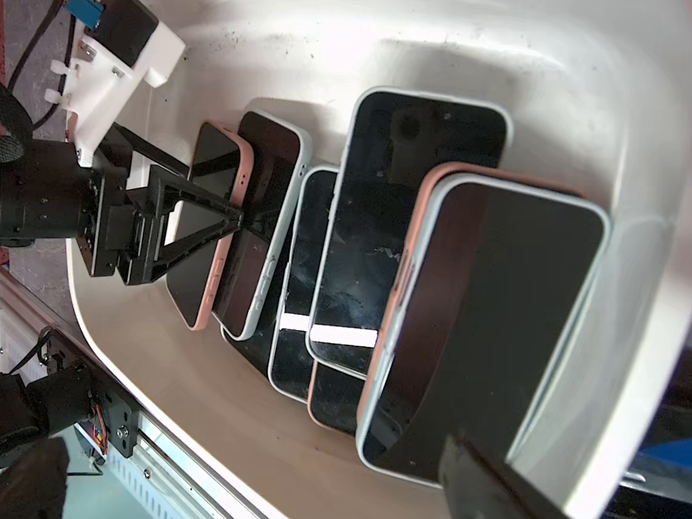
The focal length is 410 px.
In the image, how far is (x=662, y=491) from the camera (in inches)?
8.27

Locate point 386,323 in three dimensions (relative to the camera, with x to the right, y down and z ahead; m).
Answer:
(0.019, 0.031, 0.230)

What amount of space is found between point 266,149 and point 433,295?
0.139m

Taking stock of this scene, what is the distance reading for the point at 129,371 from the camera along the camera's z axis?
29.7 cm

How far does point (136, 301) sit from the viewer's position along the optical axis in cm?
34.9

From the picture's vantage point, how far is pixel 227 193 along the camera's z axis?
0.283 metres

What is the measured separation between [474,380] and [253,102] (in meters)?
0.217

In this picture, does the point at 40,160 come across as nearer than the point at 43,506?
No

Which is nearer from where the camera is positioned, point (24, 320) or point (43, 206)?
point (43, 206)

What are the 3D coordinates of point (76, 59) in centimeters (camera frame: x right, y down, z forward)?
(-14.6, -10.2, 18.9)

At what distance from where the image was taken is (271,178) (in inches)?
10.74

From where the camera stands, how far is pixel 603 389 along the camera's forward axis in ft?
0.569

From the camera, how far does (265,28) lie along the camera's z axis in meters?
0.268

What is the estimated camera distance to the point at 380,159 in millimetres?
227

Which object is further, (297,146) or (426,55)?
(297,146)

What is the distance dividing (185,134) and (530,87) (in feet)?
0.803

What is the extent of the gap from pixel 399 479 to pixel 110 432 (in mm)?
361
